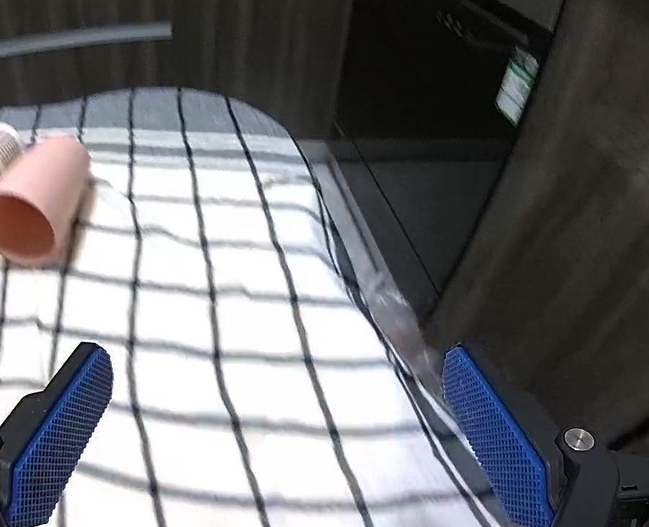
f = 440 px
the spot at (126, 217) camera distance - 14.0 in
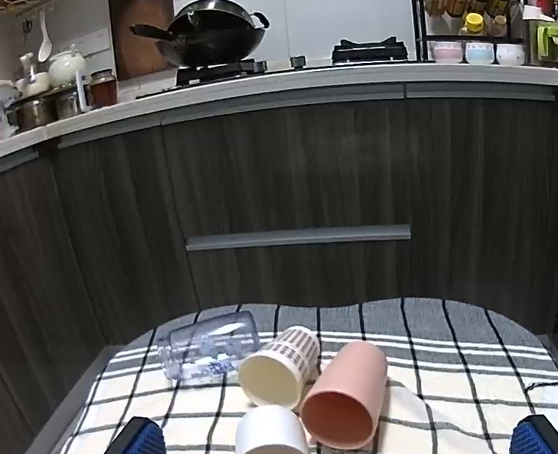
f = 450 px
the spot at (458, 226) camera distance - 41.6 in
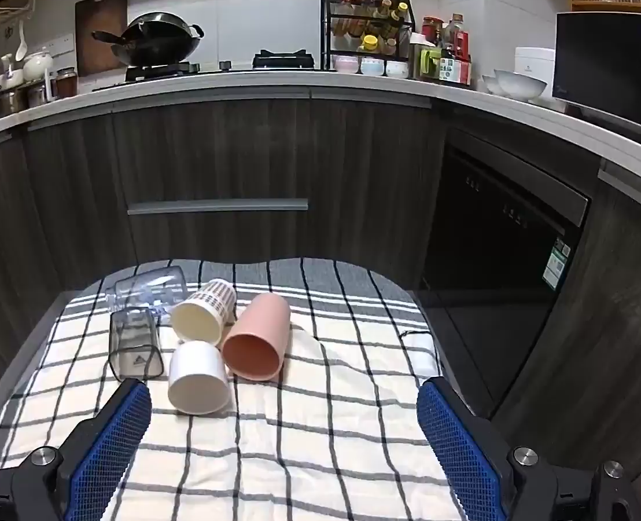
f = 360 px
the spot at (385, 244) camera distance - 47.5 in
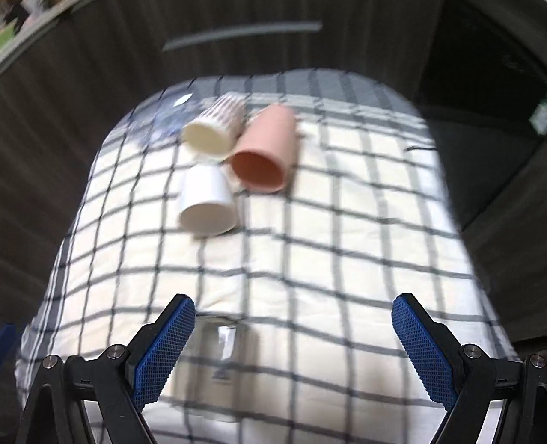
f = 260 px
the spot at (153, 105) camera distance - 14.4 in
